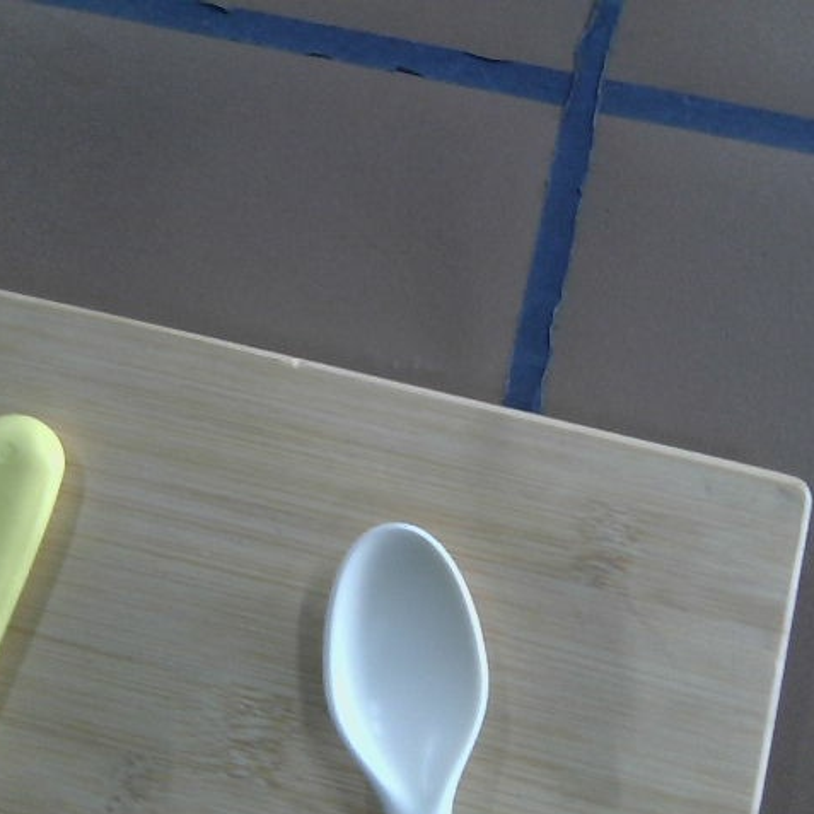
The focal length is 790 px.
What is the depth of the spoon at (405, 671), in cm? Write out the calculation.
True size ≈ 3.5 cm
Endpoints: (325, 671), (487, 671)
Size in the image = 487 − 325 = 162 px
Depth = focal length × true size / size in the image = 790 × 3.5 / 162 = 17.1 cm
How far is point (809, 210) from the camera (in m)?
0.203
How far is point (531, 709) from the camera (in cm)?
17.1
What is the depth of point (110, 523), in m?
0.178
